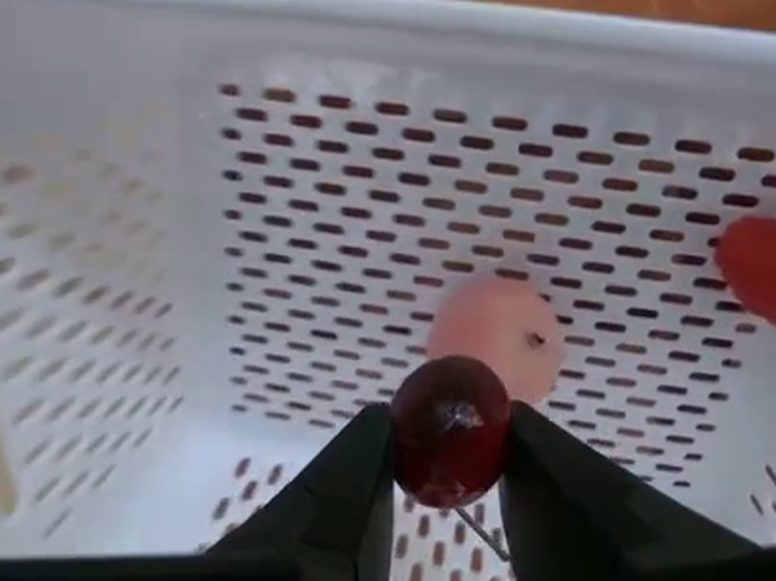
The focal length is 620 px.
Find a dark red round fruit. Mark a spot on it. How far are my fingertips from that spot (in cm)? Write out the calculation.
Where the fingertips would meet: at (453, 428), depth ~ 10.9 cm
Dark red round fruit: at (450, 408), depth ~ 9.1 cm
Ahead = object depth - fingertip depth = 9.1 - 10.9 = -1.8 cm
Right of the fingertips ~ -0.2 cm
Down from the fingertips ~ -0.6 cm
Straight-line distance = sqrt(ahead**2 + right**2 + down**2) = sqrt((-1.8)**2 + (-0.2)**2 + (-0.6)**2) = 1.9 cm
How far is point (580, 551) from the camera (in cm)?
6.7
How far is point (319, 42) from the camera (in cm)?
14.7
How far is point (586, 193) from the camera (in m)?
0.153
